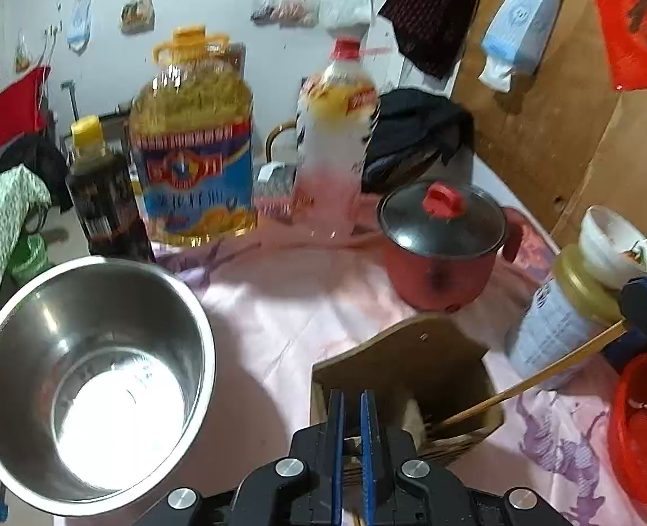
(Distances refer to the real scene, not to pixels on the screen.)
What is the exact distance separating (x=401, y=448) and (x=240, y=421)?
0.996 feet

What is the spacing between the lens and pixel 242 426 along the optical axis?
1.096ft

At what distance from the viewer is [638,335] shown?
1.193 ft

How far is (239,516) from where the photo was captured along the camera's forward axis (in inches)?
2.24

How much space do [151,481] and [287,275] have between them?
0.346 m

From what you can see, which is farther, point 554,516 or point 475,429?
point 475,429

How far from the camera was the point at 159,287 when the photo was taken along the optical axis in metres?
0.343

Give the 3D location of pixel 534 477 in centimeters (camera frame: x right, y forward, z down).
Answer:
(25.1, 29.6, 24.9)

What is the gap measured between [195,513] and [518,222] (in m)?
0.492

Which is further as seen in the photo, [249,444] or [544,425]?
[544,425]

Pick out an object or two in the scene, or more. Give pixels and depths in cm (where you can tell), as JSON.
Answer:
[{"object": "tin", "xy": [559, 320], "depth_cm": 33.6}, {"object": "steel bowl", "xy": [87, 376], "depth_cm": 34.0}, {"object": "wooden utensil holder", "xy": [408, 364], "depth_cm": 23.8}, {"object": "red pot", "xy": [441, 246], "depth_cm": 38.1}, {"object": "chopstick", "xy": [535, 380]}]

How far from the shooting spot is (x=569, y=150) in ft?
1.988

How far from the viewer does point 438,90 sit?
3.745 ft

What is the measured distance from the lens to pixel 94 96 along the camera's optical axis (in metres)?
1.859

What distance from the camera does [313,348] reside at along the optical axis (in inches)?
16.46

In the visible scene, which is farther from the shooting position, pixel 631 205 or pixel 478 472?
pixel 631 205

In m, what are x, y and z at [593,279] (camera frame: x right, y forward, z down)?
(0.309, 0.310, 0.007)

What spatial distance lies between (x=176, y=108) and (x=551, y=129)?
0.778 meters
